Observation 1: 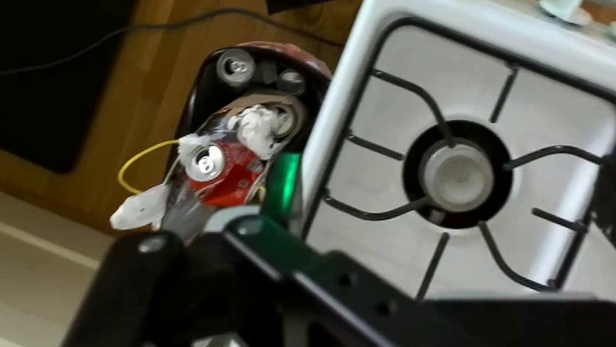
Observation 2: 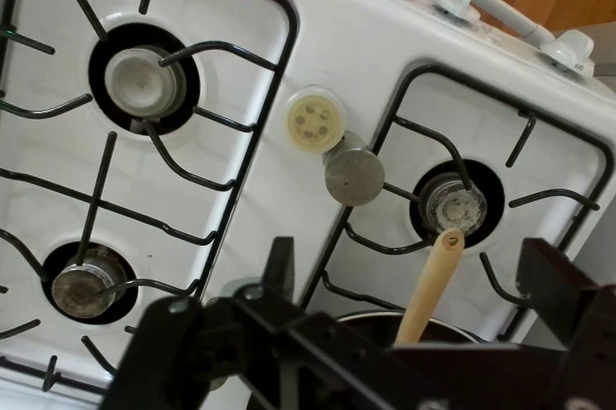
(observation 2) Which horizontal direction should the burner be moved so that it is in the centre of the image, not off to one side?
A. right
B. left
A. right
